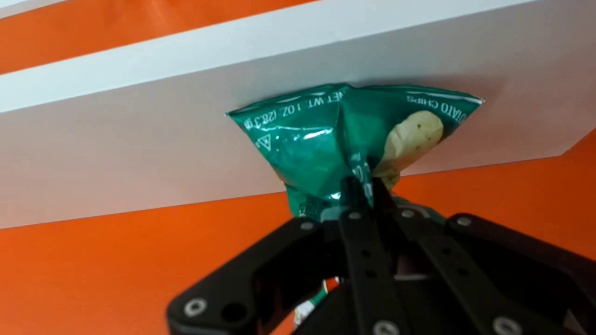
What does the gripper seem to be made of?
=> It looks like black plastic or painted metal parts joined with silvery screws.
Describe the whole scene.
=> A black gripper pinches a shiny green bag of potato chips, with a picture of a chip and white printing on it. Behind it is a pale band running across the view, with bright orange surfaces above and below.
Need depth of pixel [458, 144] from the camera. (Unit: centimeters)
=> 27.2 centimeters.
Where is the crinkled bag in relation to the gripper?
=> Between the gripper's black fingers
